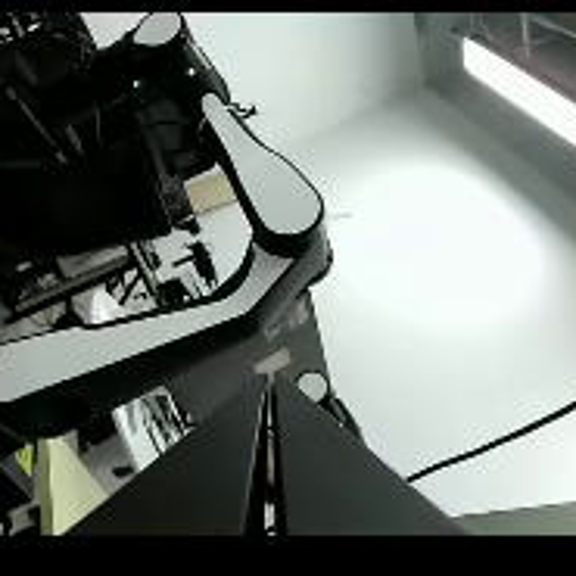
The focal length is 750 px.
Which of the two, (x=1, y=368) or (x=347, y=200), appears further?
(x=347, y=200)

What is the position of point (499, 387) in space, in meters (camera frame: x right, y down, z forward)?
(0.930, 0.439, 3.318)

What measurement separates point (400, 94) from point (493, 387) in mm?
2567

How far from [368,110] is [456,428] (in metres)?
2.672

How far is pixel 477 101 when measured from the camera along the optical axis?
4940 millimetres

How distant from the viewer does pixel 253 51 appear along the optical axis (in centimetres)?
464.1

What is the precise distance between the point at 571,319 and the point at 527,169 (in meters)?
1.183

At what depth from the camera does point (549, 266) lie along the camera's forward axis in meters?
3.754

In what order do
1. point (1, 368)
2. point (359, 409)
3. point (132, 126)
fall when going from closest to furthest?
point (1, 368), point (132, 126), point (359, 409)

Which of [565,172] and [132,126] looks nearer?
[132,126]

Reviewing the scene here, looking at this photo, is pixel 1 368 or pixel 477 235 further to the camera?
pixel 477 235

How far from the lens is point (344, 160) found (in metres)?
4.831

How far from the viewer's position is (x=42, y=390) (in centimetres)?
58.6

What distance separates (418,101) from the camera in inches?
201.34

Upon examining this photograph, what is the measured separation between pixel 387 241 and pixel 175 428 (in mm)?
2334

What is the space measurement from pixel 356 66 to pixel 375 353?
2203mm

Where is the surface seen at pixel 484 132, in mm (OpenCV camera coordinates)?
(1222, -972, 4697)

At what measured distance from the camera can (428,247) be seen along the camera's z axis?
160.45 inches

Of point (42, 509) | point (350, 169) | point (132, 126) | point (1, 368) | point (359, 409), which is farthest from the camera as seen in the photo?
point (350, 169)

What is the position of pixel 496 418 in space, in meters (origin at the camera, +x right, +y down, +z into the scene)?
(0.886, 0.557, 3.207)

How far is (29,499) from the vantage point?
638 millimetres

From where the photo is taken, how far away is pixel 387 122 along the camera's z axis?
16.482 feet

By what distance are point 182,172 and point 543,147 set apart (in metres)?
3.376
